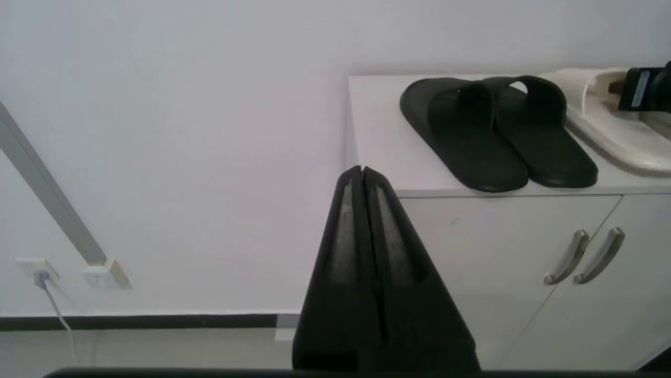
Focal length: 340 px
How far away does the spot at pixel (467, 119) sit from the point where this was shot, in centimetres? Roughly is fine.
33 centimetres
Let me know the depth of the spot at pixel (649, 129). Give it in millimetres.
329 millimetres
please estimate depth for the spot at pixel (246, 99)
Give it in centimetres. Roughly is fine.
48 centimetres
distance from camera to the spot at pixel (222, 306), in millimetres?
790 millimetres
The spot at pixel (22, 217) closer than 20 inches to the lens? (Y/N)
N
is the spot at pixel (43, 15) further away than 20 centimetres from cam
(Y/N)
Y
